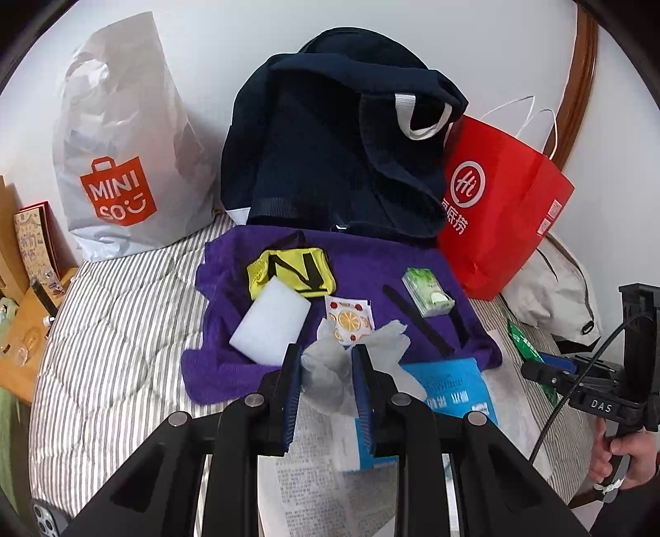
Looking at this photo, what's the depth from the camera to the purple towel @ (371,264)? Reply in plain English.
From the lens, the purple towel @ (371,264) is about 37.7 centimeters away.

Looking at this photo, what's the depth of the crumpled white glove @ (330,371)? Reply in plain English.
From the lens, the crumpled white glove @ (330,371) is about 10.6 centimeters away.

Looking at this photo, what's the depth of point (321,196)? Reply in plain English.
From the lens, point (321,196) is about 37.6 centimeters away.

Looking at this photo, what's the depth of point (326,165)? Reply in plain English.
From the lens, point (326,165) is about 37.2 centimeters away.

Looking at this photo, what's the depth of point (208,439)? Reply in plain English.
From the lens, point (208,439) is about 6.1 centimeters away.

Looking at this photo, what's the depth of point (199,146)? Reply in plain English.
From the lens, point (199,146) is about 28.4 centimeters away.

